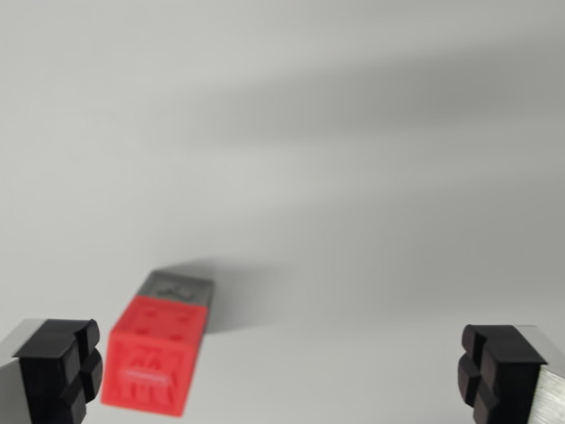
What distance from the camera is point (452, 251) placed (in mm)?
382

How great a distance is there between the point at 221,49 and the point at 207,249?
0.158 m

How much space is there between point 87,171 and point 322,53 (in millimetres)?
204

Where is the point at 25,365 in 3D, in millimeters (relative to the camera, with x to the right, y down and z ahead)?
(-50, 30, 89)

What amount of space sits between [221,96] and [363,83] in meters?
0.109

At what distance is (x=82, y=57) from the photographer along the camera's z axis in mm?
343

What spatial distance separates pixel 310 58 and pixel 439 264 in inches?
7.86

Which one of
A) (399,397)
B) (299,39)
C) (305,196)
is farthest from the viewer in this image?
(399,397)

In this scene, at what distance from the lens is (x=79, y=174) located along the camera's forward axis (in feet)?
1.200

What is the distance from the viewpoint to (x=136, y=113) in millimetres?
353

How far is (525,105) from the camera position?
35.1 cm

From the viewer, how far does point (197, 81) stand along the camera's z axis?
34.7 centimetres

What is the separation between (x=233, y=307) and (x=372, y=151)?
0.581ft

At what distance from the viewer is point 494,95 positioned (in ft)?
1.146

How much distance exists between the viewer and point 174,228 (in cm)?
37.7

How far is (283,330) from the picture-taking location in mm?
401

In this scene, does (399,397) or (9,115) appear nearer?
(9,115)

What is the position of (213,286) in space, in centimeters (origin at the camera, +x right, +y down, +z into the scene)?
(-5.8, 6.2, 38.4)

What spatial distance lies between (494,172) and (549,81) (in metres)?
0.078

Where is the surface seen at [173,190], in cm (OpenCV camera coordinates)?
(-8.8, -1.7, 36.9)

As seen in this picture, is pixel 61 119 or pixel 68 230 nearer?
pixel 61 119

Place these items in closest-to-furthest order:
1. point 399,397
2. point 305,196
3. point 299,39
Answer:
point 299,39, point 305,196, point 399,397

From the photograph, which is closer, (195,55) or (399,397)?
(195,55)
